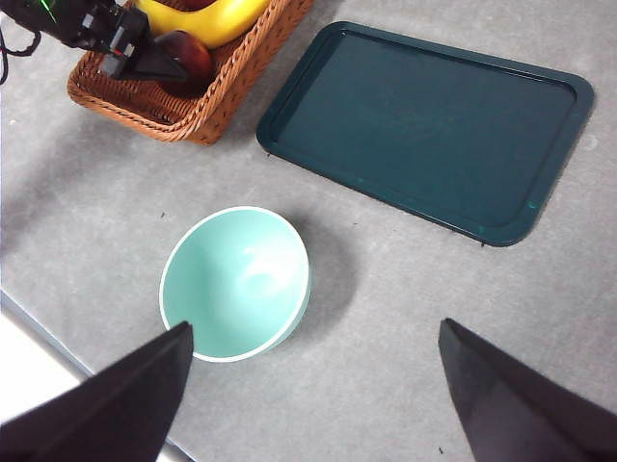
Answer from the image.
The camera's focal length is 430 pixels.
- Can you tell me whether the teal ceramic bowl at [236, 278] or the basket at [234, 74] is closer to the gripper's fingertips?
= teal ceramic bowl
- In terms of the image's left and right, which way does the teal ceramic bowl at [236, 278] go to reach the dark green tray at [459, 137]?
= right
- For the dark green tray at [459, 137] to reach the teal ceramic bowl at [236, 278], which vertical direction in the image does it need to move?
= down
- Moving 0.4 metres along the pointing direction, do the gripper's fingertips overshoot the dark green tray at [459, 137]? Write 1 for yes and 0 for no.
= 1
